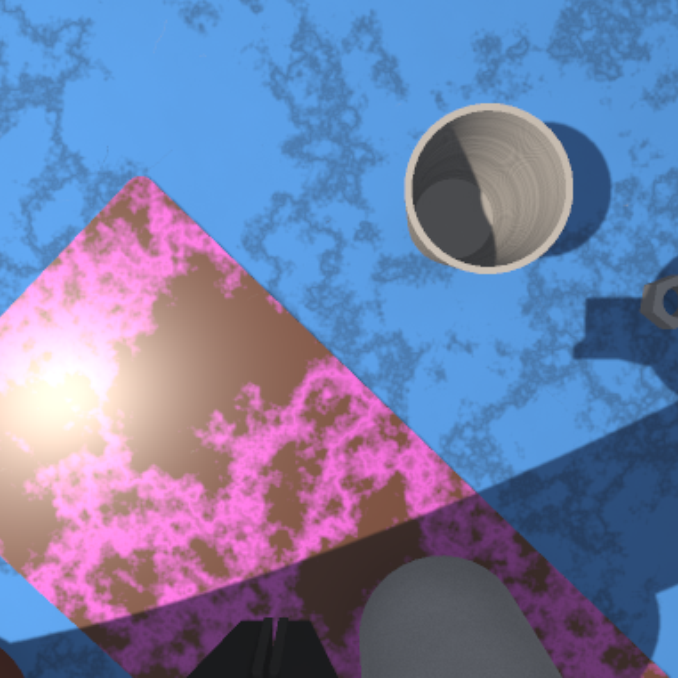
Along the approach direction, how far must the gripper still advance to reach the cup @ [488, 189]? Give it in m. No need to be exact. It's 0.21 m.
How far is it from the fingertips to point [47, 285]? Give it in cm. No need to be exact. Distance is 28 cm.
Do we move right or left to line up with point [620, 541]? Hmm, right.
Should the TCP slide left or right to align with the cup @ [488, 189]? right
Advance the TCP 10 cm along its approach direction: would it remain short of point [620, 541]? Yes
